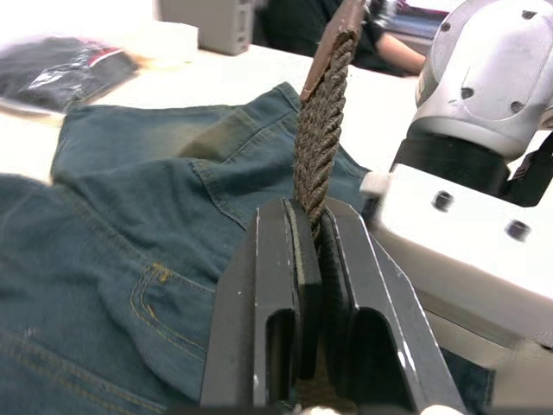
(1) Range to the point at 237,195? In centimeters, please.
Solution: 31.0
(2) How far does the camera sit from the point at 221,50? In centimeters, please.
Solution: 69.7
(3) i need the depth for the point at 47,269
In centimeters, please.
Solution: 22.2
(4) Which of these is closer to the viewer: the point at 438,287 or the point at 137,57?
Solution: point at 438,287
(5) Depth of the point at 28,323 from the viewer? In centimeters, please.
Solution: 19.3
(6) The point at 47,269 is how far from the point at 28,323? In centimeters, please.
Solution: 4.0
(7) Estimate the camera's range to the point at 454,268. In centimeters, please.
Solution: 8.3
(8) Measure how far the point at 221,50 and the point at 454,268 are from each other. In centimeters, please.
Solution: 71.6
